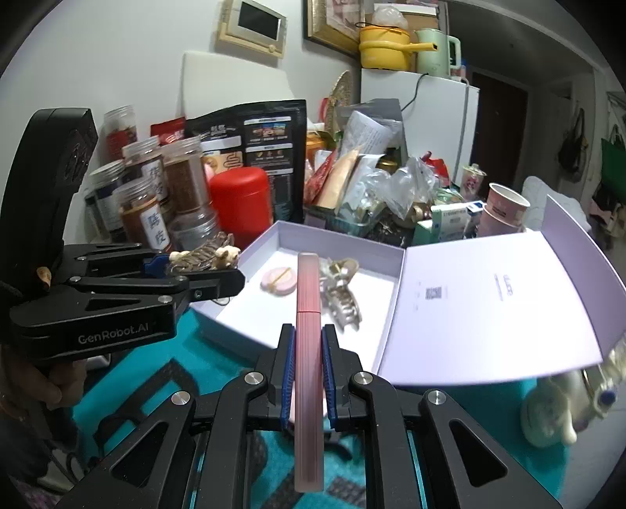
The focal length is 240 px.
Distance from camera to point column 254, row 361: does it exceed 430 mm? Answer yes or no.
no

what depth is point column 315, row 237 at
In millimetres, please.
Point column 315, row 237 sits about 399 mm away.

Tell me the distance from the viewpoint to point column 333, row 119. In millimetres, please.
601 mm.

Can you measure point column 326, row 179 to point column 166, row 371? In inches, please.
Straight line: 17.0 in.

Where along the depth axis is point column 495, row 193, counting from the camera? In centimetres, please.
That's 29.8 cm.

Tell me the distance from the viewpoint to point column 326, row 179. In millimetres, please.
Depth: 460 mm.

